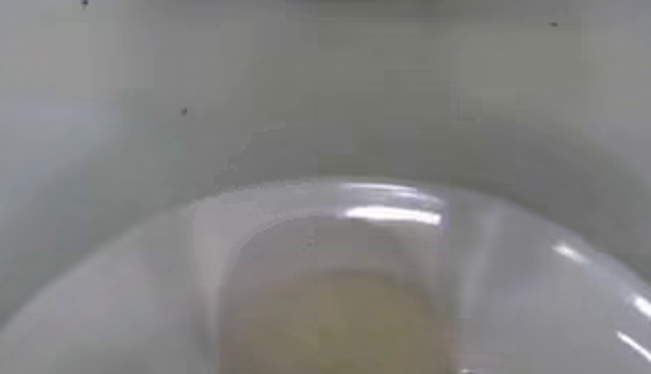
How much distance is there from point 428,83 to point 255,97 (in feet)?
0.227

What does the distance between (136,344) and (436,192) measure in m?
0.118

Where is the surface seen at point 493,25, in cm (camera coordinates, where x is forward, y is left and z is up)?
(28.4, -6.9, 6.5)

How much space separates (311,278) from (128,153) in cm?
8.8

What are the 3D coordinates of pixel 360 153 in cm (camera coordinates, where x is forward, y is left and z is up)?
(26.9, -1.4, 1.3)

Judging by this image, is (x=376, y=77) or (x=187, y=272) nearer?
(x=187, y=272)

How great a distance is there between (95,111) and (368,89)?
0.107 meters

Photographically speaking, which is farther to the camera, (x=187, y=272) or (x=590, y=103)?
(x=590, y=103)

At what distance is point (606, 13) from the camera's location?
0.948 ft

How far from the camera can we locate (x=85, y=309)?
22.5 centimetres

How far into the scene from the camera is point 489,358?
0.800 feet

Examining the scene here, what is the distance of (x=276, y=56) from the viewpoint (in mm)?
276

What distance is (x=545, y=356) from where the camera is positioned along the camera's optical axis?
244 mm

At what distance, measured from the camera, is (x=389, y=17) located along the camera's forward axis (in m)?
0.282

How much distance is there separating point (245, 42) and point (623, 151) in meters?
0.158

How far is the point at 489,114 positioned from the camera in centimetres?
27.6

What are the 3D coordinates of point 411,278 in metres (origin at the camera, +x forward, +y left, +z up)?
(0.242, -0.031, -0.033)

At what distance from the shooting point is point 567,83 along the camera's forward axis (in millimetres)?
281

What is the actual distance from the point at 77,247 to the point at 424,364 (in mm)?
137

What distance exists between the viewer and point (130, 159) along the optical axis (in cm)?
26.3
